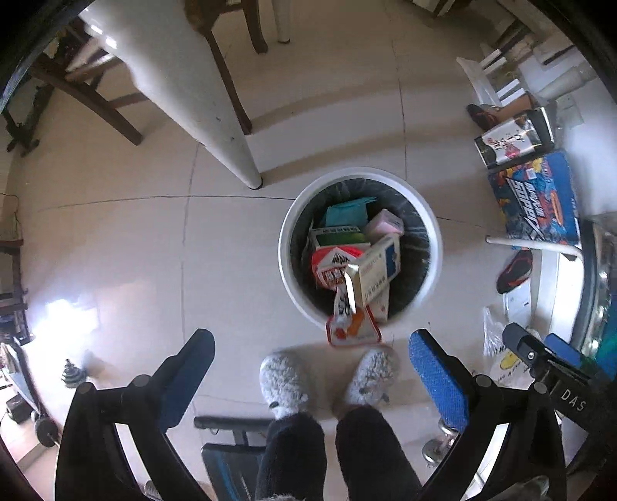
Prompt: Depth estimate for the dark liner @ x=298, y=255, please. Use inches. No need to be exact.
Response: It's roughly 14 inches from the lens.

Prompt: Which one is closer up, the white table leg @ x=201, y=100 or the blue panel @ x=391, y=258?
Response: Should be the white table leg.

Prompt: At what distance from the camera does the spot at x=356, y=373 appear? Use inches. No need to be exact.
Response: The depth is 22 inches.

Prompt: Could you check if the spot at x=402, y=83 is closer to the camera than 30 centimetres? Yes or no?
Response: No

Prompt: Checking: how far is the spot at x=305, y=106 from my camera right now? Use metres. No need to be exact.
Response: Its depth is about 0.56 metres.

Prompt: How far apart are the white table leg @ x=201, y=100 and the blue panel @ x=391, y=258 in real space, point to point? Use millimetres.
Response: 340 millimetres

